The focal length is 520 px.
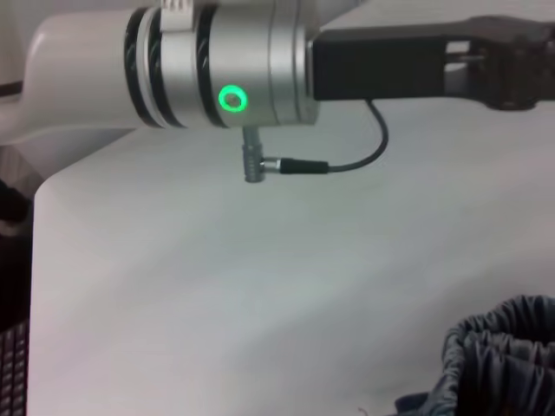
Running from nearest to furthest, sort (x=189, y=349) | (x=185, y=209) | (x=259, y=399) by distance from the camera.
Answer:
1. (x=259, y=399)
2. (x=189, y=349)
3. (x=185, y=209)

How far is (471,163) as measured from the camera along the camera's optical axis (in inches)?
15.90

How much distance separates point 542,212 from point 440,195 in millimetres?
70

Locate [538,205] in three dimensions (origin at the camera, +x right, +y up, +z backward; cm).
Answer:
(17.3, 0.2, -35.9)

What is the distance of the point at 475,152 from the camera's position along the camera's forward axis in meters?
0.411

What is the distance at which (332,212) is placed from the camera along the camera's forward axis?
0.424 meters

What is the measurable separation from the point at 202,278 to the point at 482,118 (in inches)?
10.39

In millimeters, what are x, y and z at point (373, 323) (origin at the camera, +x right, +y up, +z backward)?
(59, -75, -344)

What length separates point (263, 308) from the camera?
0.385 meters

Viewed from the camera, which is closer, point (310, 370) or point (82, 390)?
point (310, 370)

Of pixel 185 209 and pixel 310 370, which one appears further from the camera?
pixel 185 209

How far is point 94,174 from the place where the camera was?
0.597 meters

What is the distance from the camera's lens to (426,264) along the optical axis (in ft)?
1.180

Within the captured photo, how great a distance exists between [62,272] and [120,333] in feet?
0.386

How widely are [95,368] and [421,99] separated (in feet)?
1.167

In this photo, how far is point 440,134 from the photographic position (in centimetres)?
43.9

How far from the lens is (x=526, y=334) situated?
0.297 meters

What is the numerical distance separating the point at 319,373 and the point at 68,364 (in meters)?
0.210

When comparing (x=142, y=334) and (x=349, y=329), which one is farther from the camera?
(x=142, y=334)

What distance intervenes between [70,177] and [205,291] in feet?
0.942

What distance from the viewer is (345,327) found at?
35.0 cm

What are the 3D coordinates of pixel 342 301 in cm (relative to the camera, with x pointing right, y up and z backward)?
(4.1, -6.4, -36.5)

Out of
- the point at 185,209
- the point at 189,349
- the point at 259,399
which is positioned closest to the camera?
the point at 259,399
